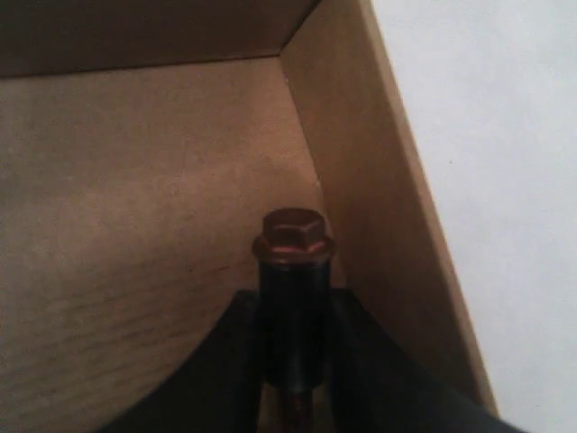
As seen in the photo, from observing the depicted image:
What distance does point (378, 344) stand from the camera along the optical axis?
0.09 metres

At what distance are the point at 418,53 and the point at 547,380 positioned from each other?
5.71 inches

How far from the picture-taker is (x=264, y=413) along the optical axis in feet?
0.41

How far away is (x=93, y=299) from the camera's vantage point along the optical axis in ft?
0.39

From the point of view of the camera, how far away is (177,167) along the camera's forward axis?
0.440ft

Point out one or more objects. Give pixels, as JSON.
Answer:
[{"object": "box", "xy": [379, 190]}]

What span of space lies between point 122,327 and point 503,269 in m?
0.15

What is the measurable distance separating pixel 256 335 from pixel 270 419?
44 mm

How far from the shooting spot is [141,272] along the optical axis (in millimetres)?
124

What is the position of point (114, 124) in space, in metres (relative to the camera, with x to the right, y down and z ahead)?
(-0.050, -0.021, 0.129)

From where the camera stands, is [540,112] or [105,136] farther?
[540,112]

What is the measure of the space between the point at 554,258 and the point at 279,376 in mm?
149

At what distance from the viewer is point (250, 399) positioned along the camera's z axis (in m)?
0.09

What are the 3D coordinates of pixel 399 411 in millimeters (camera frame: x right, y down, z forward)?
(16, 31, 65)

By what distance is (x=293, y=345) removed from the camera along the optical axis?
0.10 m

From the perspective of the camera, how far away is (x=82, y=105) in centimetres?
12.7

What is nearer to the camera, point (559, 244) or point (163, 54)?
point (163, 54)

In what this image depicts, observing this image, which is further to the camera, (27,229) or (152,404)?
(27,229)
